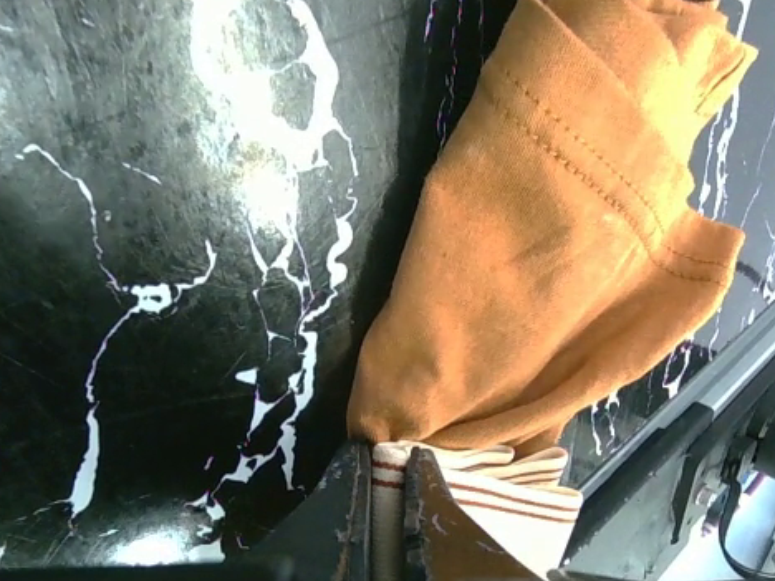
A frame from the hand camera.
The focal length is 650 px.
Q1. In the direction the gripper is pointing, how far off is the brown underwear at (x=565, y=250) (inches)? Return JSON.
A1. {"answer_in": 0.9}

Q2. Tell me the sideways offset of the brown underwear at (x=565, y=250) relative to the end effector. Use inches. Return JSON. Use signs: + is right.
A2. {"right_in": 1.4}

